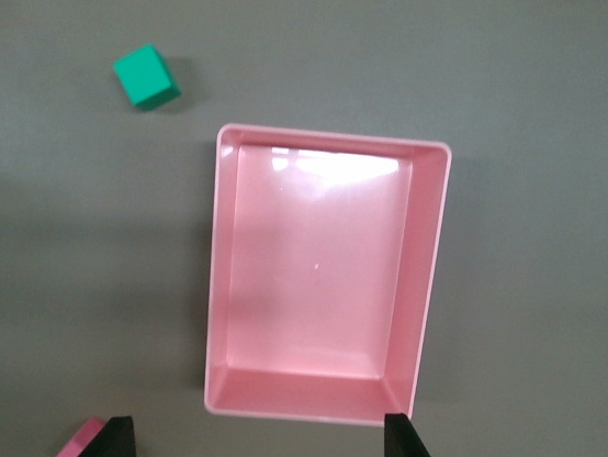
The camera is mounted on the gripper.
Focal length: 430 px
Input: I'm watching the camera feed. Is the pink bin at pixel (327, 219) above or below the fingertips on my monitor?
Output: Above
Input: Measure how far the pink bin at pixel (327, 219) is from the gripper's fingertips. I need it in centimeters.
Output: 40.3 cm
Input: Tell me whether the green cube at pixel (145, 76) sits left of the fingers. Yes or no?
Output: Yes
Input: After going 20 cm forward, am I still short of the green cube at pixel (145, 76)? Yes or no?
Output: Yes
